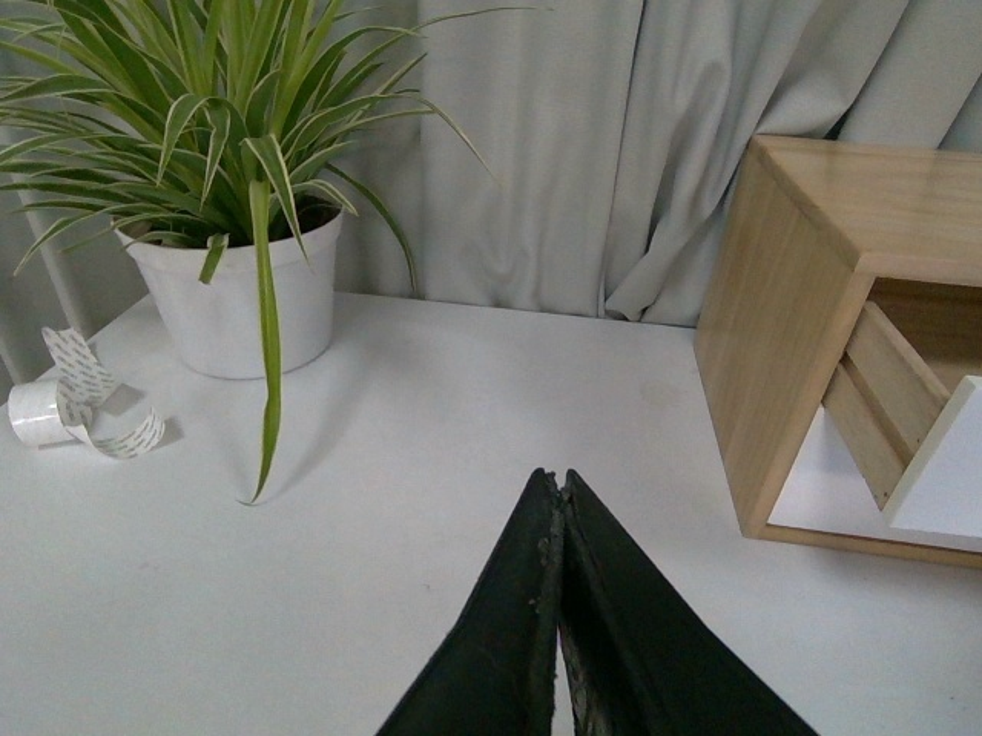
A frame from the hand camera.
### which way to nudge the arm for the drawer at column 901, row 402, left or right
Right.

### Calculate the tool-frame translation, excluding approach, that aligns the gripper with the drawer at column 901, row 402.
17.3 centimetres to the right; 7.8 centimetres down.

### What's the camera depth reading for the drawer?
27.0 centimetres.

